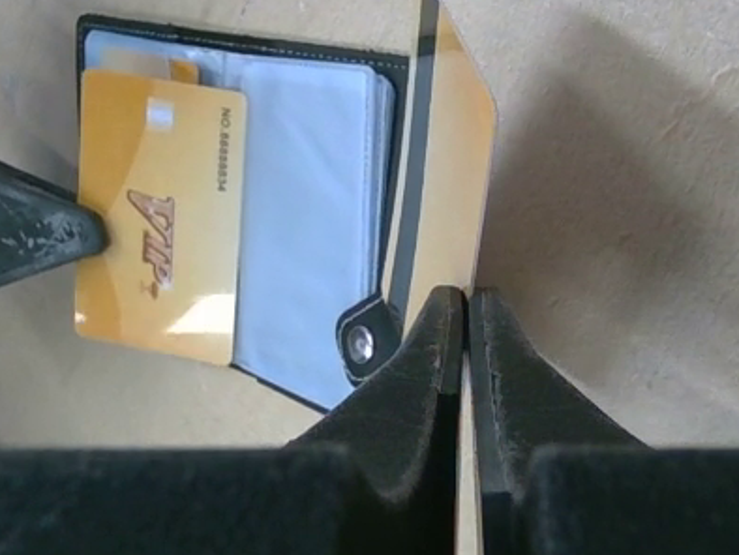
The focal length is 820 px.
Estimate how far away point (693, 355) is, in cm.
17.1
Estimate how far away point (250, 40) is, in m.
0.235
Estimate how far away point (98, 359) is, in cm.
31.6
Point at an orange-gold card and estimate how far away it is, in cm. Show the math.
Position in the image: (158, 124)
Edges: (153, 350), (164, 78)
Span in pixels = √((164 - 153)² + (350 - 78)²) = 272 px
Physical span ≈ 8.5 cm
Distance = focal length × physical span / span in pixels = 820 × 8.5 / 272 = 25.6 cm
